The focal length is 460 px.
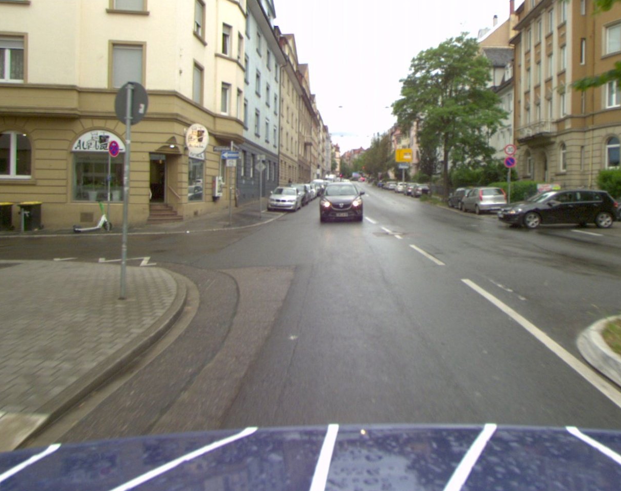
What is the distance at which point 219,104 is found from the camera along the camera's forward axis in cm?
2370

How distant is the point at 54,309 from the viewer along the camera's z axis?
6.56m

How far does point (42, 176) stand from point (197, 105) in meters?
6.78

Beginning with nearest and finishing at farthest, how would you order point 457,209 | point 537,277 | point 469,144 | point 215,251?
point 537,277
point 215,251
point 457,209
point 469,144

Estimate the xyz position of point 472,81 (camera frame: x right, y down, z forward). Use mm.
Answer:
(11166, -11252, 30221)

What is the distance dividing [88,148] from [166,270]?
10671 millimetres

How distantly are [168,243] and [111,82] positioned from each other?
8.00 m

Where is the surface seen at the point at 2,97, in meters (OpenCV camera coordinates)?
(-11.46, -5.57, 17.50)

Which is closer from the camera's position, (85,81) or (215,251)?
(215,251)

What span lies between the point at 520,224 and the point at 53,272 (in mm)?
14560

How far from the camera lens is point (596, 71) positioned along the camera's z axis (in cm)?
2649

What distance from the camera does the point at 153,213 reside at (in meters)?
19.3

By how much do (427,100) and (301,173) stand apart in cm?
3621

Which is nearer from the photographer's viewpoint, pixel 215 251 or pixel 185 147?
pixel 215 251

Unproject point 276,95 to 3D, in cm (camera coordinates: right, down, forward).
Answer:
(-306, -1389, 4185)

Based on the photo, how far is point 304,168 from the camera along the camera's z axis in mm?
70734

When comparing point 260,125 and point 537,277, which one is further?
point 260,125

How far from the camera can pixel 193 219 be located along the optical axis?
68.7 feet

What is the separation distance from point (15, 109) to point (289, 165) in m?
36.3

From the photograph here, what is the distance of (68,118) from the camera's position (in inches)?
718

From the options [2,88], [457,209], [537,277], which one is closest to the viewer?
[537,277]

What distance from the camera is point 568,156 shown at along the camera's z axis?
28776 millimetres

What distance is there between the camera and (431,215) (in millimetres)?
23650
